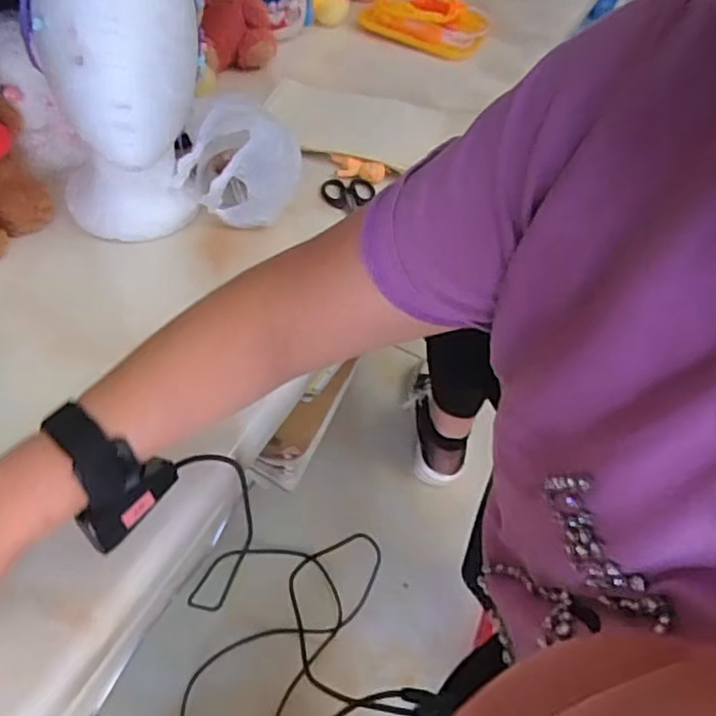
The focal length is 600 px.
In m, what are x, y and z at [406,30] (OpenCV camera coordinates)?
(0.071, -0.548, 0.990)

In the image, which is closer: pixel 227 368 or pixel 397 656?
pixel 227 368

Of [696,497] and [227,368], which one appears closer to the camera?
[696,497]

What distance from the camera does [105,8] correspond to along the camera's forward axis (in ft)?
1.408

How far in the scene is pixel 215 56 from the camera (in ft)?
2.786

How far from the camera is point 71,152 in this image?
0.634 m

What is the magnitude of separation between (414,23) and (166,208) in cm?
62.2

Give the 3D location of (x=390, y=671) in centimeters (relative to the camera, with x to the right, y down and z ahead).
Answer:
(2.9, 41.6, 85.8)

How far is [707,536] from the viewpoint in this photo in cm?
25.7

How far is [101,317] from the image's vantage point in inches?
21.38

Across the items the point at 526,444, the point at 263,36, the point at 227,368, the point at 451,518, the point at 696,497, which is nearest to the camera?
the point at 696,497

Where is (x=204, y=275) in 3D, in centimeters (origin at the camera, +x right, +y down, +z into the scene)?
(-16.8, -8.9, 61.1)

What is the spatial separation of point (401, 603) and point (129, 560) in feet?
1.900

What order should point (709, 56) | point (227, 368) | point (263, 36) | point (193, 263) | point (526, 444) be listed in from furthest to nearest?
point (263, 36) → point (193, 263) → point (227, 368) → point (526, 444) → point (709, 56)

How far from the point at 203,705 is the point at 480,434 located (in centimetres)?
52.4

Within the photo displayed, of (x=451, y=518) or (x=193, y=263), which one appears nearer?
(x=193, y=263)

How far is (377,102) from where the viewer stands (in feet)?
2.781

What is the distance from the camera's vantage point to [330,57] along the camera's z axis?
1.033 metres

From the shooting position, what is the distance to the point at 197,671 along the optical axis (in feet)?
2.518

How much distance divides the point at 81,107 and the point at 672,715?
54.3 centimetres

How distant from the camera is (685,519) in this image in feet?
0.836

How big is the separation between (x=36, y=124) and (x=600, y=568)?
0.642m

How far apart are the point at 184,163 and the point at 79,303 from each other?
0.200m
